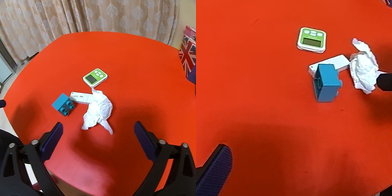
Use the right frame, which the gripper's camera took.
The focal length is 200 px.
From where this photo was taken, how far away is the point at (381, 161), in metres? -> 0.193m
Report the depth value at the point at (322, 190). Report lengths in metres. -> 0.172m
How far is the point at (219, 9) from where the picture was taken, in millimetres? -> 323mm
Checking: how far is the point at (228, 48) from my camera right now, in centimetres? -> 26.5cm
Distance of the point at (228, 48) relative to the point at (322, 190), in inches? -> 8.5in
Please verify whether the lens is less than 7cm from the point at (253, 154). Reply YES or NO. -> NO
